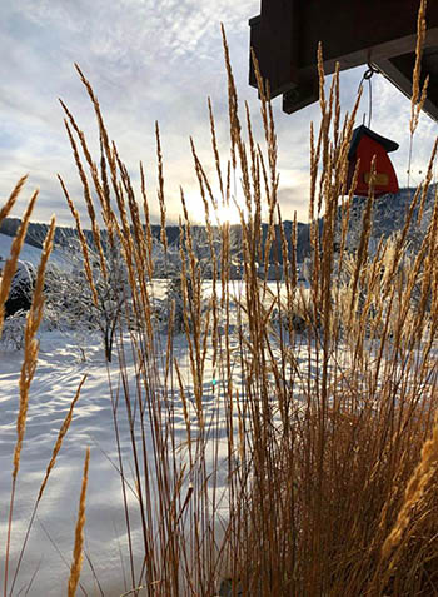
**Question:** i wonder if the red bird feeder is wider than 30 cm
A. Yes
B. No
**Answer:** B

